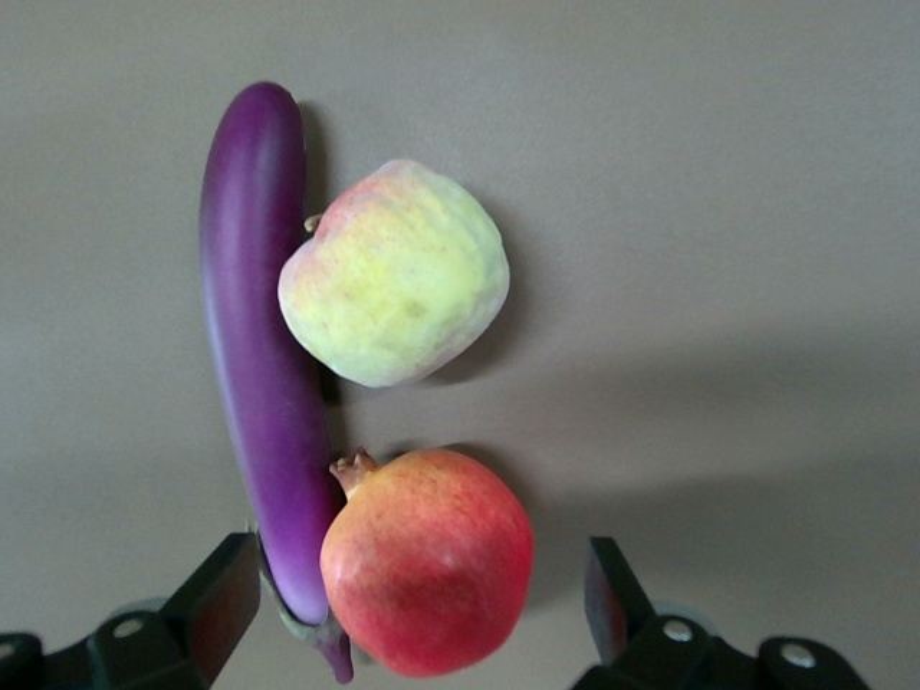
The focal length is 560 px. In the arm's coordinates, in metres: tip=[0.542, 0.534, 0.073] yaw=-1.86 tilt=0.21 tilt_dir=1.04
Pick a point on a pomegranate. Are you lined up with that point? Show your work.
Pomegranate: pixel (429, 562)
Where the gripper would land: (437, 533)
Gap right in the image ~ -0.003 m
Gap up in the image ~ -0.009 m
Image right, in the arm's axes = (cos(yaw), sin(yaw)) = (cos(-1.86), sin(-1.86)) = (-0.285, -0.958)
Image up, in the arm's axes = (-sin(yaw), cos(yaw)) = (0.958, -0.285)
Move = gap right * image right + gap up * image up = -0.003 * (-0.285, -0.958) + (-0.009) * (0.958, -0.285) = (-0.008, 0.005) m
New position = tip + move = (0.542, 0.534) + (-0.008, 0.005) = (0.534, 0.539) m
Distance to move = sqrt((-0.008)**2 + 0.005**2) = 0.009 m
Lined up (within 0.02 m)? 0.009 < 0.02, so yes
